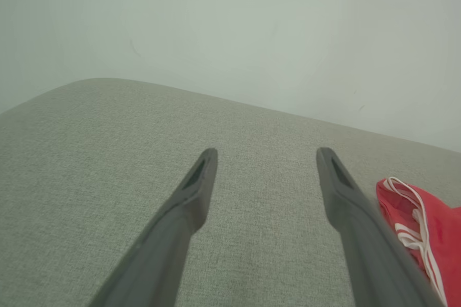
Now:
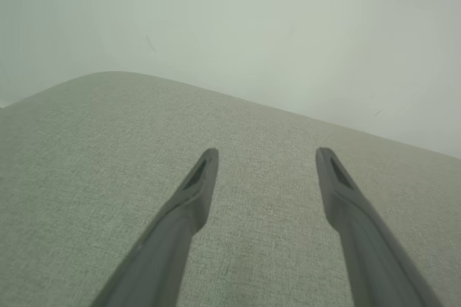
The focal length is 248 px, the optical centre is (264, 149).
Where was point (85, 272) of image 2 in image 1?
[81, 268]
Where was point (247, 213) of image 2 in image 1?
[235, 207]
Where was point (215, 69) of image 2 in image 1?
[200, 72]
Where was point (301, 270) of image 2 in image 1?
[288, 255]
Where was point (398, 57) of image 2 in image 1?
[377, 53]
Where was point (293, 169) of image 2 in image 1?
[278, 164]
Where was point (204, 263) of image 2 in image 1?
[195, 255]
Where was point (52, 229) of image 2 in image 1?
[47, 230]
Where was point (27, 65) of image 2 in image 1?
[11, 75]
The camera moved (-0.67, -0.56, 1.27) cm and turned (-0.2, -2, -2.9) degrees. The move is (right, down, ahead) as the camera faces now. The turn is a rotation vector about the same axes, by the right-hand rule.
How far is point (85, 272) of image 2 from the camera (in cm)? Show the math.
Same point in image 1: (81, 268)
Lens distortion: too large to triangulate
Depth ≈ 16.2 cm
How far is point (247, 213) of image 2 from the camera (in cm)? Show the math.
Same point in image 1: (235, 207)
Lens distortion: small
With the camera's turn undone = (235, 207) rotated by (0.2, 2, 2.9) degrees = (241, 205)
Parallax in y = 205 − 213 = -8 px, too small to triangulate
Depth ≈ 22.5 cm
